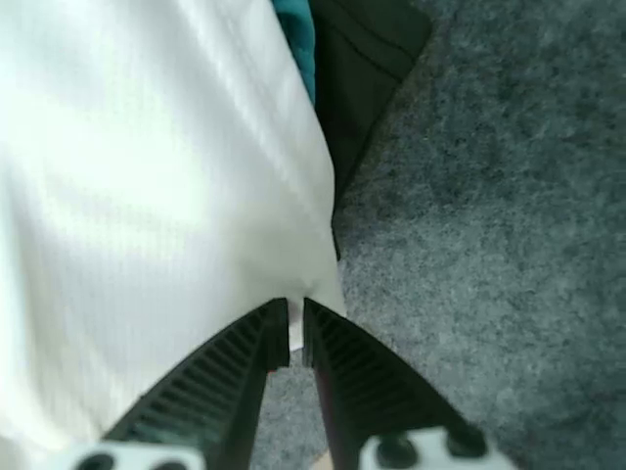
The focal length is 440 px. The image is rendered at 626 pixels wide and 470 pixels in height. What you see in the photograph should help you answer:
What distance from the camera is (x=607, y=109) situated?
0.446ft

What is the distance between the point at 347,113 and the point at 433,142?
3.1 centimetres

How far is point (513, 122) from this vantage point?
139 mm

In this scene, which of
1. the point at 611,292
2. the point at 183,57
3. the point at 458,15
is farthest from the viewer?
the point at 611,292

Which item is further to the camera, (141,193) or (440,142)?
(440,142)

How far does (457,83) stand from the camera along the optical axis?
0.14 m

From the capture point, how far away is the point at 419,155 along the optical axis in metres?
0.14

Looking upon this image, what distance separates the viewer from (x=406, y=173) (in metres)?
0.15

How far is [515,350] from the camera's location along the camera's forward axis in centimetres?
16.1

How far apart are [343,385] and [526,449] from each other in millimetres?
118

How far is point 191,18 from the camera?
0.291ft

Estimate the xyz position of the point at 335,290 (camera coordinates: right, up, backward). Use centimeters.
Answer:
(0.7, -1.7, -13.6)

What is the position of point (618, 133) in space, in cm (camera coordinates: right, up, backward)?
(9.6, 3.2, -13.8)

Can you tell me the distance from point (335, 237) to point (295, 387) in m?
0.06

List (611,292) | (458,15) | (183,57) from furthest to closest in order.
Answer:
(611,292) > (458,15) > (183,57)

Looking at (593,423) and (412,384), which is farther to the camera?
(593,423)

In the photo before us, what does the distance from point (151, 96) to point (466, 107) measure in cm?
9.5

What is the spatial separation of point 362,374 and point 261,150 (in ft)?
0.18

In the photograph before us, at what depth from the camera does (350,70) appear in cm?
12.6

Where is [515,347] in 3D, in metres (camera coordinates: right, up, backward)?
(0.074, -0.040, -0.161)

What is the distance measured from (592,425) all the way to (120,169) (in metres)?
0.18

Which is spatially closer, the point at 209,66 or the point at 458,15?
the point at 209,66

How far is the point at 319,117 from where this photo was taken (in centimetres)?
13.3
